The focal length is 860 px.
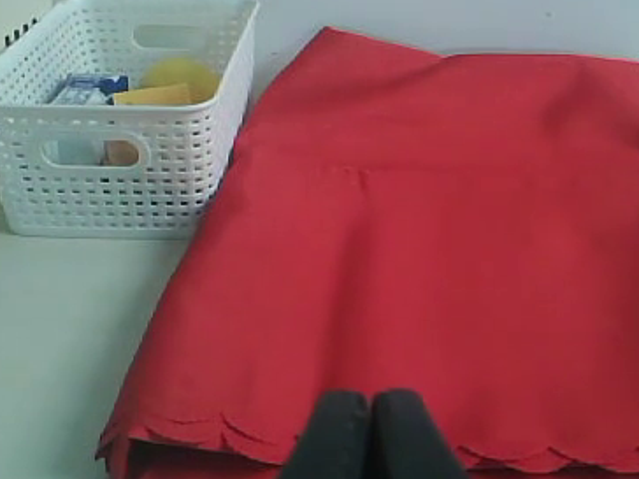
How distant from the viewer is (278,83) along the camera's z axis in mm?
615

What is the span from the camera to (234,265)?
448 millimetres

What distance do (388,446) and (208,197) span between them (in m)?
0.427

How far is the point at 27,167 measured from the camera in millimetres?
505

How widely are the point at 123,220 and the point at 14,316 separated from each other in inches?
3.53

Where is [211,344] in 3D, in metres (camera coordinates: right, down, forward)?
(-0.049, 0.048, 0.398)

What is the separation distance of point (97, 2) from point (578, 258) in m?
0.407

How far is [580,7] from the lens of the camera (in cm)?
62.5

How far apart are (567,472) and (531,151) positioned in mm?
268

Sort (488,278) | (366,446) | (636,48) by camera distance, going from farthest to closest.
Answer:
(636,48), (488,278), (366,446)

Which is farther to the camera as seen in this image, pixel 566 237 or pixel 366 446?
pixel 566 237

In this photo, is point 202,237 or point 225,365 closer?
point 225,365

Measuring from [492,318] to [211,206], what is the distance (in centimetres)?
17.7

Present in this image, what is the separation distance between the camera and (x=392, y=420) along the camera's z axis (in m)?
0.106

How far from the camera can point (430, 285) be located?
456 mm

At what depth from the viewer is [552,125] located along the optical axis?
587 mm

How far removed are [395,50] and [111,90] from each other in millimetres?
204

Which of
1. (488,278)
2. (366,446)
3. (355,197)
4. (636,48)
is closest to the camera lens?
(366,446)

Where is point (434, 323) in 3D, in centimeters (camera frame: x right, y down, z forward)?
(5.7, 4.2, 42.8)

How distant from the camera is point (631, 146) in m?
0.564

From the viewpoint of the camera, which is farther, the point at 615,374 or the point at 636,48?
the point at 636,48

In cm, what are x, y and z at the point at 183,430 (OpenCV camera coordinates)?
(-5.4, 7.6, 35.2)

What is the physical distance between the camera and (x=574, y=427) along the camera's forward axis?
0.364 metres
